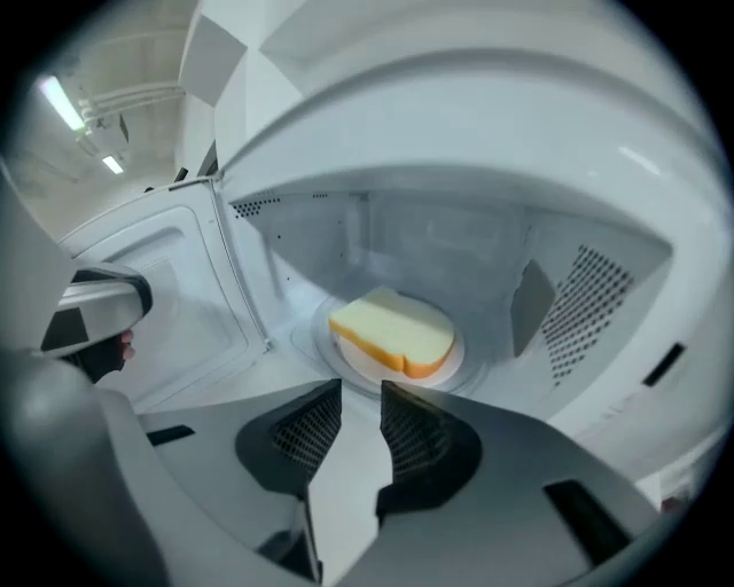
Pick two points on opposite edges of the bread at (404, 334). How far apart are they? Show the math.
Physical size ≈ 12.8 cm
Opposite edges: (346, 305), (447, 355)
Apparent size = √((447 - 346)² + (355 - 305)²) = 113 px
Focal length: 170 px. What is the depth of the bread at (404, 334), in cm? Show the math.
Depth = focal length · physical size / apparent size = 170 · 12.8 / 113 = 19.3 cm
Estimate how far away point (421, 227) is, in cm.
30.2
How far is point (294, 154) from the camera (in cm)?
6.5
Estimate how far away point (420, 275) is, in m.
0.339
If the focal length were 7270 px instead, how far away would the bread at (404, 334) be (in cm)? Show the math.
Depth = focal length · physical size / apparent size = 7270 · 12.8 / 113 = 823.5 cm
